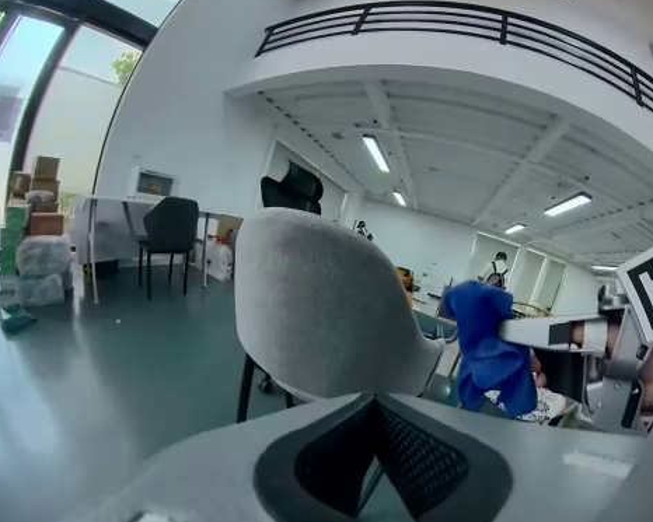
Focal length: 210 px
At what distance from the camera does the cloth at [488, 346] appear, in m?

0.161 m.

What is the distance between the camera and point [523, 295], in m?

3.784 m.

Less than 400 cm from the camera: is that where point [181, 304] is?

Yes.

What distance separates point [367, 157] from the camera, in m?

4.179 m.

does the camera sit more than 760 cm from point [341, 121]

No.

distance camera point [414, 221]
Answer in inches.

199.6 in.

